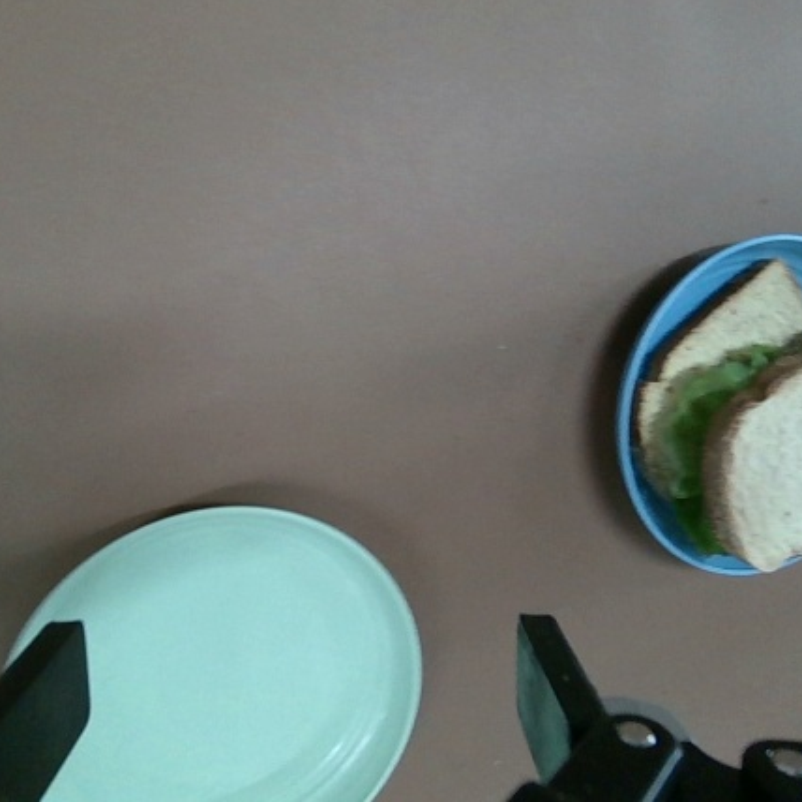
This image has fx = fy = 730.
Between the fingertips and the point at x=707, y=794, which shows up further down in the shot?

the point at x=707, y=794

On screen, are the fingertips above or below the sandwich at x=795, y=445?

below

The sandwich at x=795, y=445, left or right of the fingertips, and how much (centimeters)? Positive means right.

25.2

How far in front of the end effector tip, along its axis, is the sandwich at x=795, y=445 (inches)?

9.1

